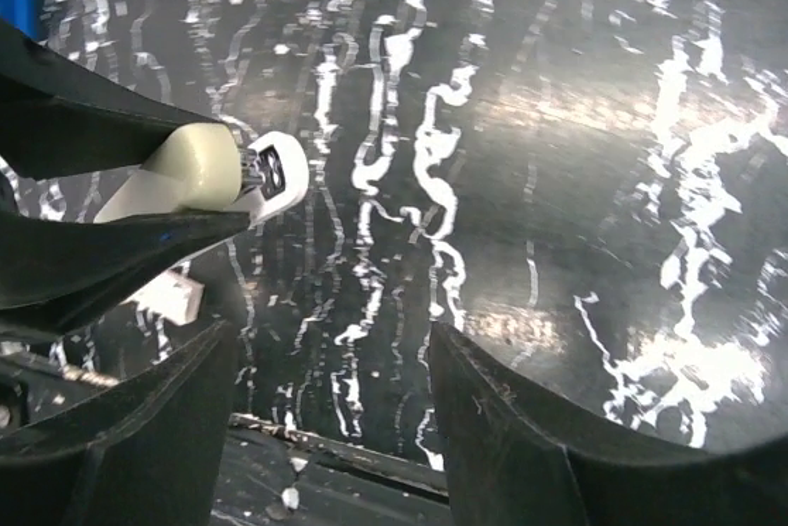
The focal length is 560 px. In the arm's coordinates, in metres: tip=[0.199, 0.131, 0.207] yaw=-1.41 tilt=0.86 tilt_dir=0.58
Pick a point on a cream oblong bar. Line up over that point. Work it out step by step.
Cream oblong bar: pixel (192, 171)
Going straight down, the gripper lands at: (477, 266)
Gap right in the picture ≈ -0.057 m
Gap up in the picture ≈ 0.046 m
Picture right, in the arm's axes = (cos(yaw), sin(yaw)) = (cos(-1.41), sin(-1.41)) = (0.160, -0.987)
Picture up, in the arm's axes = (-sin(yaw), cos(yaw)) = (0.987, 0.160)
Move = gap right × picture right + gap up × picture up = -0.057 × (0.160, -0.987) + 0.046 × (0.987, 0.160) = (0.036, 0.064) m
Target = tip + move = (0.199, 0.131) + (0.036, 0.064) = (0.235, 0.195) m
Distance to move = √(0.036² + 0.064²) = 0.073 m
Lined up before moving (within 0.02 m)? 0.073 ≥ 0.02, so no
